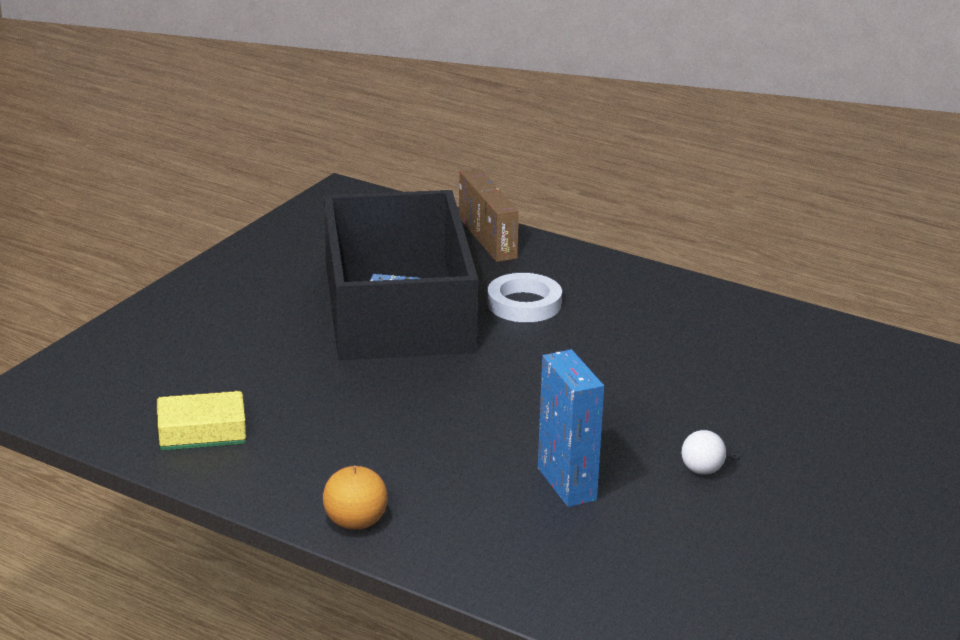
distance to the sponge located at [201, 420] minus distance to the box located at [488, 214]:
-1.6 feet.
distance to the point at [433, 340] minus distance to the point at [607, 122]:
-10.4 feet.
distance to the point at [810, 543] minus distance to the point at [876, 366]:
-1.2 feet.
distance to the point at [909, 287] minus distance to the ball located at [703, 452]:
8.1 feet.
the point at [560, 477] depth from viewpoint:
6.9 feet.
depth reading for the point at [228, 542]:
11.6 feet.
